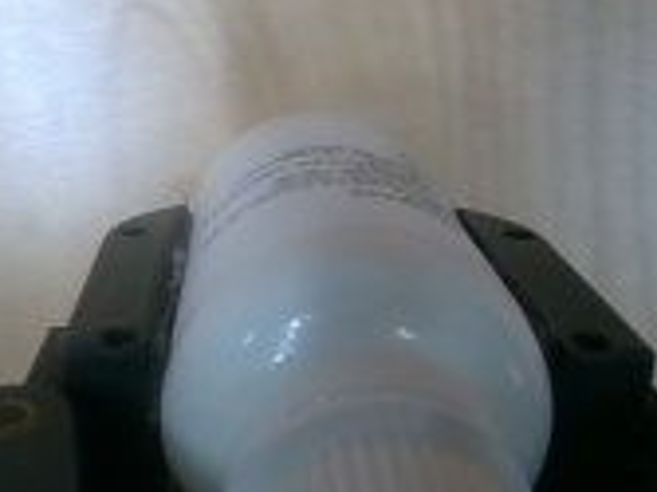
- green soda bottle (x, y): Not in view.
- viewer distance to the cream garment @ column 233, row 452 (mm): Not found.
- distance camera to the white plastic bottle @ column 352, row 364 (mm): 69
